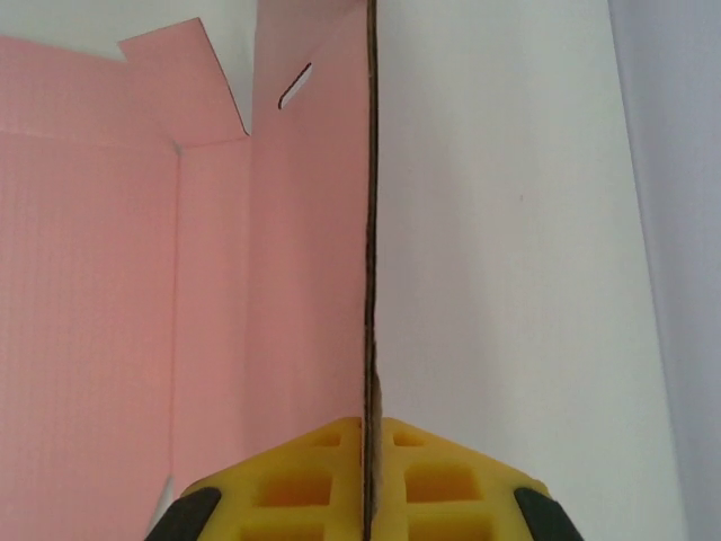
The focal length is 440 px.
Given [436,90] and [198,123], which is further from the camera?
[436,90]

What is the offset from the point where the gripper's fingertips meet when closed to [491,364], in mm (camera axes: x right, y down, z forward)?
(90, 31, 215)

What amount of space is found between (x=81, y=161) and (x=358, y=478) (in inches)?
7.09

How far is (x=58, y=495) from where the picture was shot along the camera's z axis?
169mm

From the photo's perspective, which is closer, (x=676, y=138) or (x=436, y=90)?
(x=436, y=90)

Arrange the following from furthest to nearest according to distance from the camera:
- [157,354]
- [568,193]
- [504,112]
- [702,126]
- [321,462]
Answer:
[702,126] > [568,193] > [504,112] > [157,354] > [321,462]

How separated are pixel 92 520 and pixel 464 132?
0.294 metres

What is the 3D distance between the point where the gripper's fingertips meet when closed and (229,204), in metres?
0.136

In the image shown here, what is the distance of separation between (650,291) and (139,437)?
447mm

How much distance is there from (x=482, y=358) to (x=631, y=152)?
28.3cm

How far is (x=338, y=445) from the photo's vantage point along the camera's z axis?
0.080 m

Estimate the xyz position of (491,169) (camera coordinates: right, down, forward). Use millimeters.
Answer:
(93, -72, 315)

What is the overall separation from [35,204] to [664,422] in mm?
529

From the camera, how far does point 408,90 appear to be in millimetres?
278

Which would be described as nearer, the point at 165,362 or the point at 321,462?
the point at 321,462

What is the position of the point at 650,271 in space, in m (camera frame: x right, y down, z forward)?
(0.286, 0.001, 0.432)

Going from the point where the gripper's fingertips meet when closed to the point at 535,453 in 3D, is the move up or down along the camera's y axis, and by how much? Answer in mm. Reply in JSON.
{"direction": "down", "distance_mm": 103}

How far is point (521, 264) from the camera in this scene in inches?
12.91

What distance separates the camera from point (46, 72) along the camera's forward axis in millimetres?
178

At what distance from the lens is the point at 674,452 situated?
437 mm

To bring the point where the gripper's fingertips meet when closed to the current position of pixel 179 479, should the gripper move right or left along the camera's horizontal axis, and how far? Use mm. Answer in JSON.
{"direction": "left", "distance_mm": 80}

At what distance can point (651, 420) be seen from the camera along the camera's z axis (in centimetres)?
41.8

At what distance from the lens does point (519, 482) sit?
6.5 cm

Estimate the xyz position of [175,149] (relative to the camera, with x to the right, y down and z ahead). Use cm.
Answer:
(-8.6, -5.5, 20.1)

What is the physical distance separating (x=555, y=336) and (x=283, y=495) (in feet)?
1.058

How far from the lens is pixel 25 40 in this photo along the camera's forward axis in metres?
0.175

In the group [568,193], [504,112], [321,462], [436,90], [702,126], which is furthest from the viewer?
[702,126]
